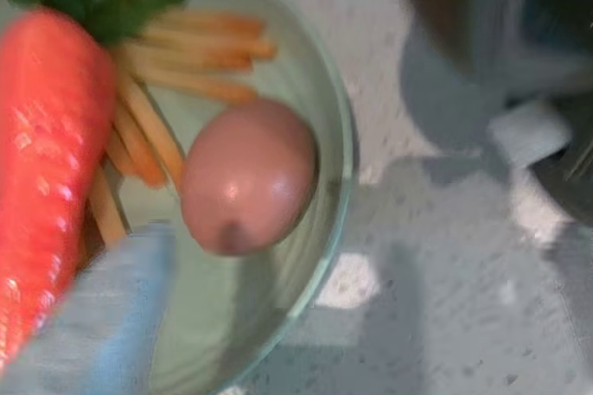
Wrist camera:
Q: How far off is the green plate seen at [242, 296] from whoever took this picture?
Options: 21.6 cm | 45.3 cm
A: 21.6 cm
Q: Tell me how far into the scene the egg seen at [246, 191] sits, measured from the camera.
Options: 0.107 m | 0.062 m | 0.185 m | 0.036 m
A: 0.185 m
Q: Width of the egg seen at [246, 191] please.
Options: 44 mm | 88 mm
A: 44 mm
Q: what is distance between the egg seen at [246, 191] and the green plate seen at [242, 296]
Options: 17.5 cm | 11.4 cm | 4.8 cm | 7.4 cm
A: 4.8 cm
